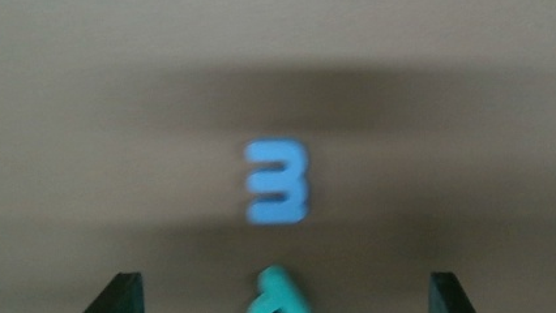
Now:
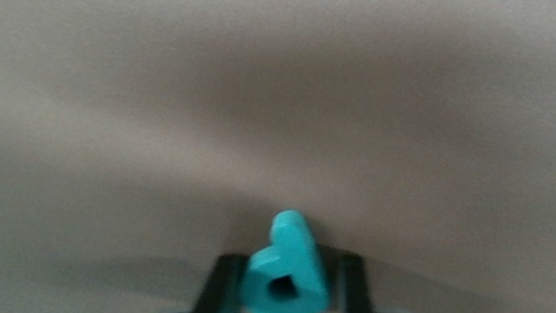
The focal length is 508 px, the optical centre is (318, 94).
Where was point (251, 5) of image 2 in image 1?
[219, 145]
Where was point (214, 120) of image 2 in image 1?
[218, 219]
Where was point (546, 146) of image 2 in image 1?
[423, 171]
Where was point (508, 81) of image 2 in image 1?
[386, 140]
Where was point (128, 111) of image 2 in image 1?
[163, 230]
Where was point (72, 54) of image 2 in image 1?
[119, 206]
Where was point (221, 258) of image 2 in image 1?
on the gripper
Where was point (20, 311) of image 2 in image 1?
out of view
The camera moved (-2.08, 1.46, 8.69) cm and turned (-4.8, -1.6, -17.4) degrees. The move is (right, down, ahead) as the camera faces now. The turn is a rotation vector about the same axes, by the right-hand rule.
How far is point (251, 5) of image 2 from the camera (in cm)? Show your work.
In image 1: (219, 145)
Lens distortion: small
Without the rotation = (219, 145) rotated by (4.8, 1.6, 17.4) degrees = (229, 73)
Shift in y = 73 - 5 = 68 px
Pixels from centre = 73 - 94 = -21 px
Depth = (focal length * move down - pixels from centre * move ahead) / shift = (508 * 1.46 - (-21) * 8.69) / 68 = (741.68 - (-182.49)) / 68 = 924.17 / 68 = 13.6 cm
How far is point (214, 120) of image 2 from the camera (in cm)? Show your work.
In image 1: (218, 219)
Lens distortion: small
Without the rotation = (218, 219) rotated by (4.8, 1.6, 17.4) degrees = (208, 142)
Shift in y = 142 - 120 = 22 px
Pixels from centre = 142 - 94 = 48 px
Depth = (focal length * move down - pixels from centre * move ahead) / shift = (508 * 1.46 - 48 * 8.69) / 22 = (741.68 - 417.12) / 22 = 324.56 / 22 = 14.8 cm
